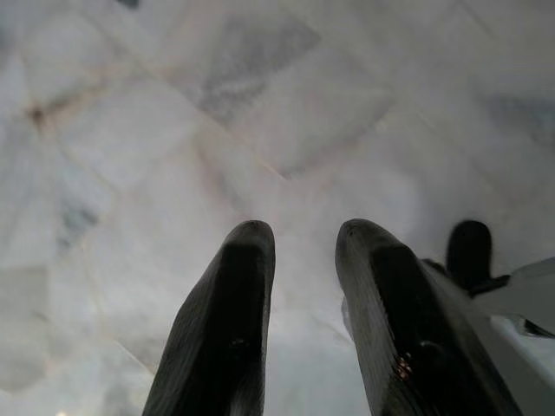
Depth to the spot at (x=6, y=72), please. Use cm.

81.7 centimetres

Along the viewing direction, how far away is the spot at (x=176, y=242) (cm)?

67.9 centimetres

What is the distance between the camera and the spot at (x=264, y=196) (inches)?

25.9 inches

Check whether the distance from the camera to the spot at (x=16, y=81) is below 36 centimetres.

Nope

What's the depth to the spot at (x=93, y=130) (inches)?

29.5 inches

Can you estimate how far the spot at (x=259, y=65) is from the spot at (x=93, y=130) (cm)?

38.4 centimetres

